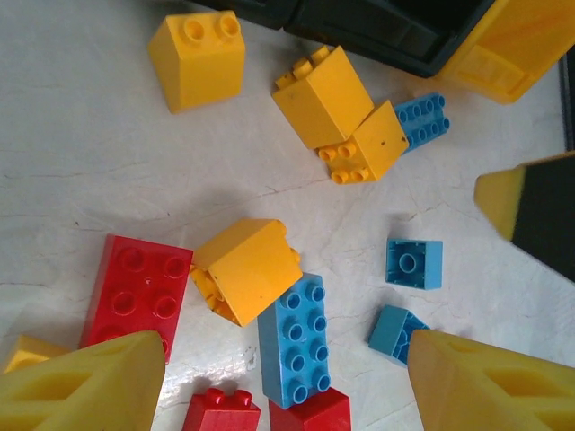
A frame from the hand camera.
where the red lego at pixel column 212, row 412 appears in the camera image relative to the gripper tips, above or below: Below.
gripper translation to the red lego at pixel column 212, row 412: 0.032 metres to the left, 0.077 metres down and 0.036 metres forward.
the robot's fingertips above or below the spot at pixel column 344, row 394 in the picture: Above.
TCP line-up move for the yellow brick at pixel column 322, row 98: 0.019 metres to the right and 0.048 metres up.
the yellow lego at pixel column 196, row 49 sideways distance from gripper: 0.035 metres to the left.
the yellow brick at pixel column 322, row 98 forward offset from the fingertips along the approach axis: 0.115 metres.
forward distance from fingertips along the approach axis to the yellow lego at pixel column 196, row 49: 0.087 metres.
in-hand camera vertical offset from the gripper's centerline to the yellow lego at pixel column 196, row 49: 0.071 metres up.
